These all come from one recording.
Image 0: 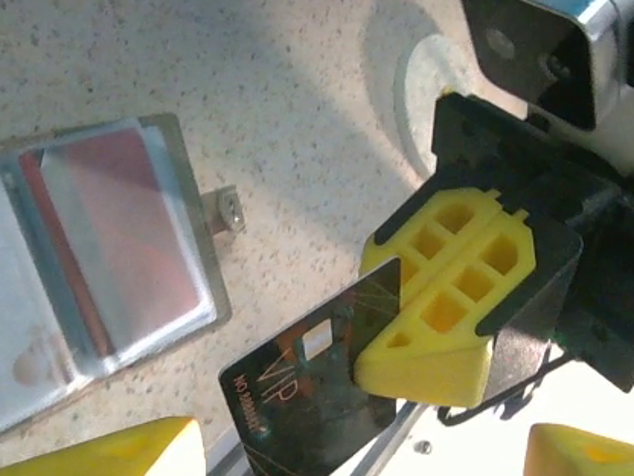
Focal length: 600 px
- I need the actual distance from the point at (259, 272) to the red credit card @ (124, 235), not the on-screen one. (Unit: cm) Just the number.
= 8.3
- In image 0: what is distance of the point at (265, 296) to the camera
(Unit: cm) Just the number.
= 31.9
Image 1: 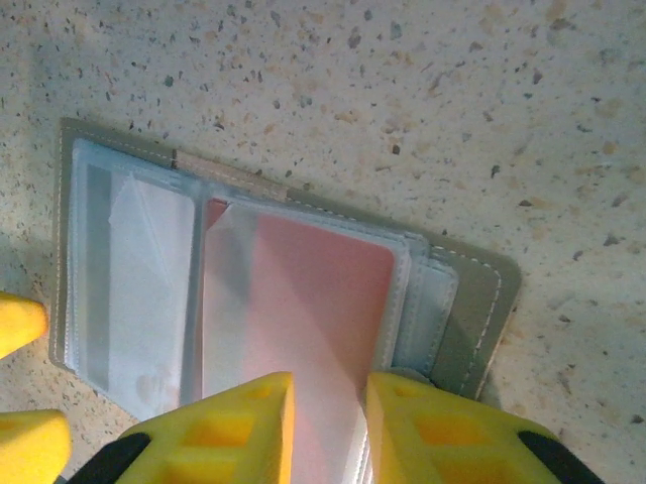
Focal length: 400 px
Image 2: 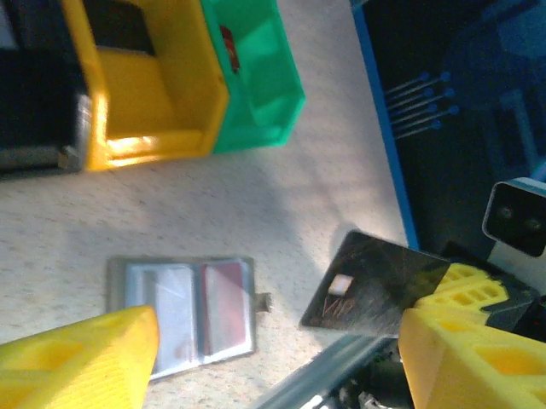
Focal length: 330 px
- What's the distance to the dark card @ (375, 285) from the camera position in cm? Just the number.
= 16.6
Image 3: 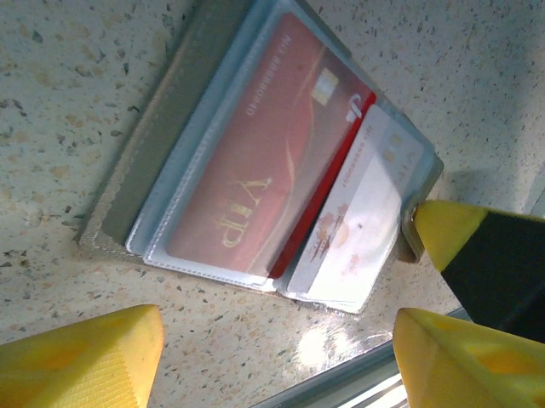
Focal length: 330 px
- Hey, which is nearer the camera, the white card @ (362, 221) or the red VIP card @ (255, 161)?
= red VIP card
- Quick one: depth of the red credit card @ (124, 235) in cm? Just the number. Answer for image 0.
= 25.4
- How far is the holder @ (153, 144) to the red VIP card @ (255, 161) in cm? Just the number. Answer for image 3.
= 3.4
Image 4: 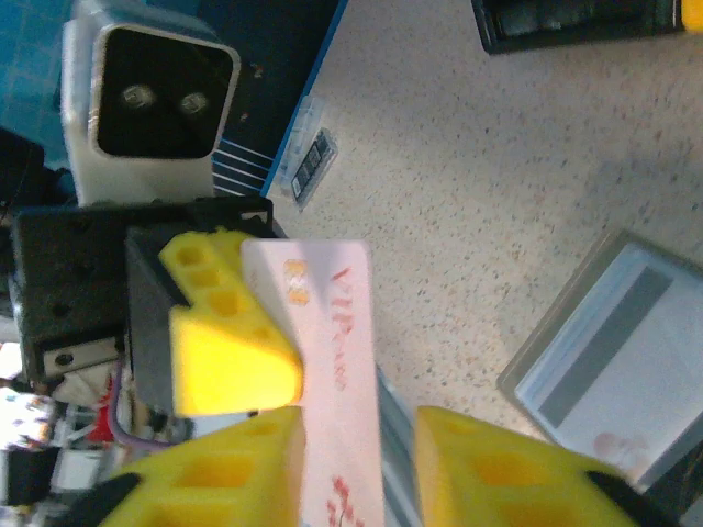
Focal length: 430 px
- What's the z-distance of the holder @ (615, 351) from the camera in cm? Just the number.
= 18.9
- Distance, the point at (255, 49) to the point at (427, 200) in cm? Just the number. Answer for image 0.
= 18.6
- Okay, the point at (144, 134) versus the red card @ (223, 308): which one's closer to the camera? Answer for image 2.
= point at (144, 134)
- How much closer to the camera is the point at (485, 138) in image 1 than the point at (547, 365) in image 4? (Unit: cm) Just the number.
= 13.3
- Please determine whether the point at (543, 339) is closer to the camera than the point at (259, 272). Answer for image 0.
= Yes
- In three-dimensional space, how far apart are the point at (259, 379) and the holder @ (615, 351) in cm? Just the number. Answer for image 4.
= 15.9
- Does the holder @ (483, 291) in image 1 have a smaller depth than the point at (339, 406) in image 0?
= Yes
